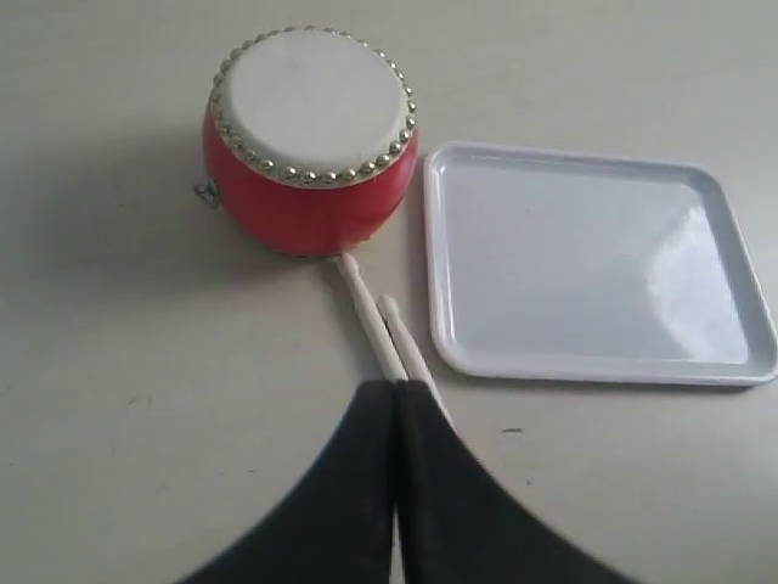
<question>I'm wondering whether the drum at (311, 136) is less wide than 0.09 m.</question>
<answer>No.</answer>
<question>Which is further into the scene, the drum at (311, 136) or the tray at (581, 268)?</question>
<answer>The tray.</answer>
